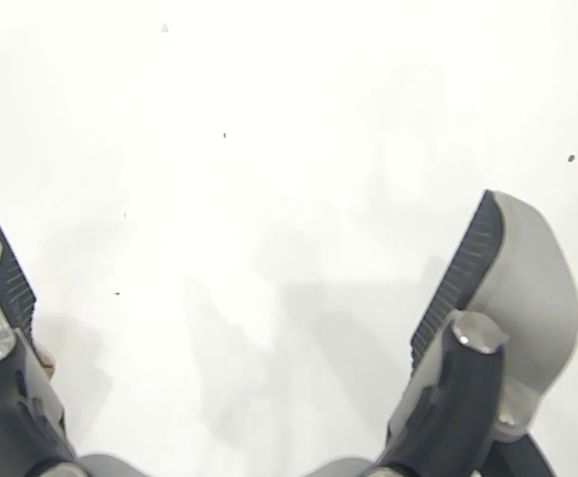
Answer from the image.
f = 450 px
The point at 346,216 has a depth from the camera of 23.3 cm.
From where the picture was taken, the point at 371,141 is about 24.1 cm away.
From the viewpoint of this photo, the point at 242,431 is 21.5 cm away.
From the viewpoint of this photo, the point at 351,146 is 24.2 cm away.
